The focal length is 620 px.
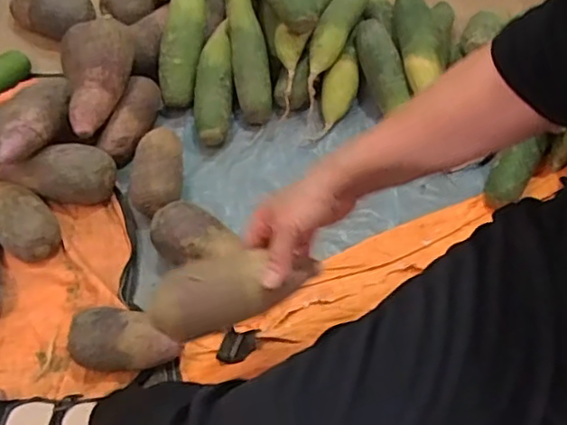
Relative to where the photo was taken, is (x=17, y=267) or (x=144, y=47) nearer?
(x=17, y=267)

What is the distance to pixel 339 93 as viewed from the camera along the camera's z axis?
957mm

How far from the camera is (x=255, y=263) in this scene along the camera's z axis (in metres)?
0.56

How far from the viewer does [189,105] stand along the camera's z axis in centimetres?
95.9

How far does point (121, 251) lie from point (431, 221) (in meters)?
0.42

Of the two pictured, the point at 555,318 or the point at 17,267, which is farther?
the point at 17,267

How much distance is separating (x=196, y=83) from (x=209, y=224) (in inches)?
10.13

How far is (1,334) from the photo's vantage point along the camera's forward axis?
767 millimetres

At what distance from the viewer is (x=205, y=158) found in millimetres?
917

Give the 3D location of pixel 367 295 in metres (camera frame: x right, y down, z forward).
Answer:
(0.109, 0.107, 0.797)

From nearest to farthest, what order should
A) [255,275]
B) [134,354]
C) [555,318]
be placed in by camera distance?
[555,318], [255,275], [134,354]

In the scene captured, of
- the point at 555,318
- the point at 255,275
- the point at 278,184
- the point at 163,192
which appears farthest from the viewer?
the point at 278,184

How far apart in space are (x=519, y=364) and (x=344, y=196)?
220 mm

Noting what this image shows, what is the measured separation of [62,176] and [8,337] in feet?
0.71

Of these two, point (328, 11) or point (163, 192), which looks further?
point (328, 11)

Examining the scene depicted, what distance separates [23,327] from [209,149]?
35.3cm

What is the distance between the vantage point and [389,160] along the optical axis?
1.702 feet

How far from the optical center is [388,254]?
824mm

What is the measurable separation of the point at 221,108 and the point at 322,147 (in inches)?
6.28

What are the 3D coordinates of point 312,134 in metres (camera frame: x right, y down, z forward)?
(0.044, -0.116, 0.936)

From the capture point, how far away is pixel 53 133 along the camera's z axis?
2.735 ft

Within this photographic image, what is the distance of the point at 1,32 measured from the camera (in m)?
1.06

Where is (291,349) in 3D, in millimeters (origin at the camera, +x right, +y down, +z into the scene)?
(9, 168, 756)
